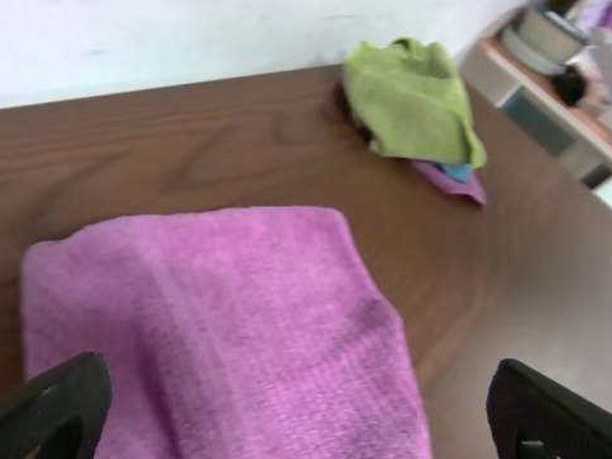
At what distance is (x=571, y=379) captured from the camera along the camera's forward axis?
39.4cm

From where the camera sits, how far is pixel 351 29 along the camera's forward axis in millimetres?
606

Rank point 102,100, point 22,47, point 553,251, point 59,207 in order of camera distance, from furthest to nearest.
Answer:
1. point 553,251
2. point 102,100
3. point 22,47
4. point 59,207

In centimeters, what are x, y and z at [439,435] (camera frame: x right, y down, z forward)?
(9.3, 14.4, 29.0)

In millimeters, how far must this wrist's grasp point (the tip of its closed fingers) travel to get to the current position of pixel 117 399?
146

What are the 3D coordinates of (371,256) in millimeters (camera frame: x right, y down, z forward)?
(58, 24, 372)

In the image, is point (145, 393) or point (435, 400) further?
point (435, 400)

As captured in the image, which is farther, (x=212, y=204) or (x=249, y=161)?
(x=249, y=161)

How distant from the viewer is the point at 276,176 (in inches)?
14.97

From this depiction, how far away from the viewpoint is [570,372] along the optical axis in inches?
15.75

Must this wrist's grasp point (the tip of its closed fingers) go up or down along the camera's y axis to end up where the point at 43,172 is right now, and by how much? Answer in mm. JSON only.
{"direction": "up", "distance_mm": 72}

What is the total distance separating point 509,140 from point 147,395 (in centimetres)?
70.6

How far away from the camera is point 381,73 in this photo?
0.482 m

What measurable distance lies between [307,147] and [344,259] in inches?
5.70

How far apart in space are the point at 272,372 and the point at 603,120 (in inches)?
46.44

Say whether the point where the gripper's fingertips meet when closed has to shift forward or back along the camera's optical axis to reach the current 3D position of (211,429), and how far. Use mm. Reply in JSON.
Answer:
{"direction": "forward", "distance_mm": 120}

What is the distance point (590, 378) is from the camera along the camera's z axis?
1.341 ft

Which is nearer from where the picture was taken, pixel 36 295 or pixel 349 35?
pixel 36 295

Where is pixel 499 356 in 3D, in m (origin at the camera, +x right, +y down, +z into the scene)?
(0.171, 0.112, 0.368)

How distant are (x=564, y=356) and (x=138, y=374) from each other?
400 millimetres

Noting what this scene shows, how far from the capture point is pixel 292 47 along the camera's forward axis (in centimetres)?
53.3

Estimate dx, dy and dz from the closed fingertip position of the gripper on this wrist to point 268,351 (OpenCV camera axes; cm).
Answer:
(-2.1, 4.4, 16.9)

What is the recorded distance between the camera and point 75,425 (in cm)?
8.2

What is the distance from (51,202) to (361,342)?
22.8cm

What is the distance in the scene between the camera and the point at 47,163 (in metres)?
0.280

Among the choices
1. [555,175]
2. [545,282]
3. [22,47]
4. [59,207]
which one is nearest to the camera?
[59,207]

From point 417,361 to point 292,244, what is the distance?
0.133 metres
